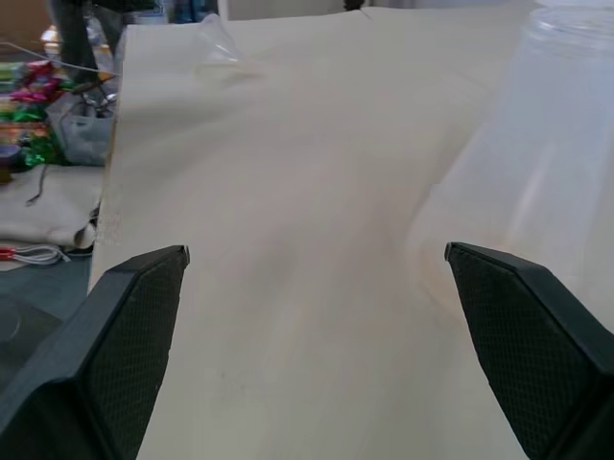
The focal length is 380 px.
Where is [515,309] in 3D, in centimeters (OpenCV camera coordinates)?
(4.1, 1.5, 7.2)

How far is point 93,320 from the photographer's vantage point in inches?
2.40

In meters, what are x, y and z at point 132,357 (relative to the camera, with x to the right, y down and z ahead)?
(-0.030, 0.023, 0.066)

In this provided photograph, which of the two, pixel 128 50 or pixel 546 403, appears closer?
pixel 546 403

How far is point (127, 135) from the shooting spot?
0.334m

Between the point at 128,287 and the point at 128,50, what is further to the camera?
the point at 128,50

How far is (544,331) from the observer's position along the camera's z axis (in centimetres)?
6.4

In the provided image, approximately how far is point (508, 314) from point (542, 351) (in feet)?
0.034

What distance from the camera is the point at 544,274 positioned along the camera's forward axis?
7.2cm

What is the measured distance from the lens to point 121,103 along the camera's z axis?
381 mm

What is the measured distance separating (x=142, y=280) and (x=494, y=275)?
72mm

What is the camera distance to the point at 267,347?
0.181m

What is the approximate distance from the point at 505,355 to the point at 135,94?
16.81 inches

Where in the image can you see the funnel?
[219,39]

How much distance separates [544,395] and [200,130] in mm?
332

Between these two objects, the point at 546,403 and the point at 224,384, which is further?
the point at 224,384

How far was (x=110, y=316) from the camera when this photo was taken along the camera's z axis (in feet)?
0.202

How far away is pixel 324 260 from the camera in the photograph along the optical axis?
8.77 inches
